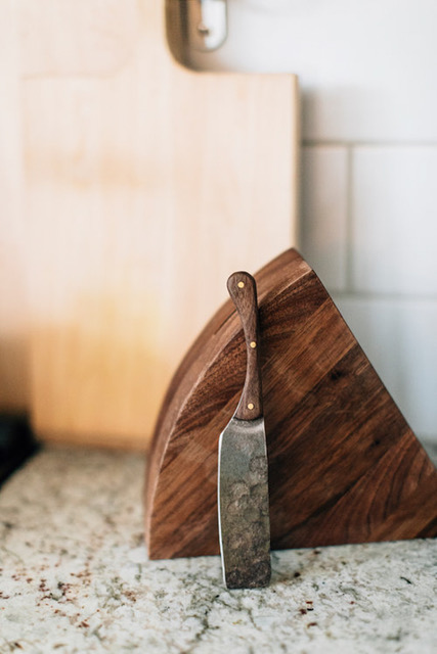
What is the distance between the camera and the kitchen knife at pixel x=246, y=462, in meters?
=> approx. 0.640 m
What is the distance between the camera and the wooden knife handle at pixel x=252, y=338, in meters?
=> approx. 0.639 m
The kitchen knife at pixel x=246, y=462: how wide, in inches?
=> approx. 1.1 in
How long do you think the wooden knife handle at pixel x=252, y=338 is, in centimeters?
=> approx. 9.2 cm
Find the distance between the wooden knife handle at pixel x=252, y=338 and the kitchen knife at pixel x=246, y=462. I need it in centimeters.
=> approx. 7.7 cm
